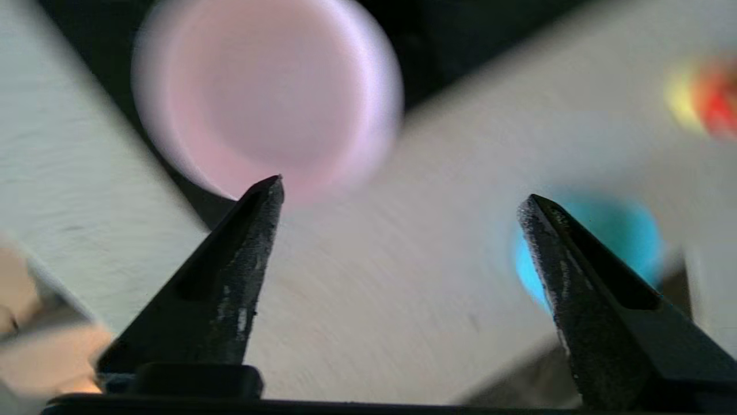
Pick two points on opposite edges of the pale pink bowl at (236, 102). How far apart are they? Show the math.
True size ~ 17.4 cm
Endpoints: (135, 102), (401, 102)
Apparent size = 401 - 135 = 266 px
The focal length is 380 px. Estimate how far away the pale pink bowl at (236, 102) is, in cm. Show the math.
Distance = focal length * true size / apparent size = 380 * 17.4 / 266 = 24.9 cm
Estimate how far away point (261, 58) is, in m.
0.24
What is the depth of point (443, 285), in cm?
33.6
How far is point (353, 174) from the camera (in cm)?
28.2
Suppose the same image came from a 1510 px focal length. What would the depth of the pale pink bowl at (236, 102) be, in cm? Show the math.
Distance = focal length * true size / apparent size = 1510 * 17.4 / 266 = 98.8 cm
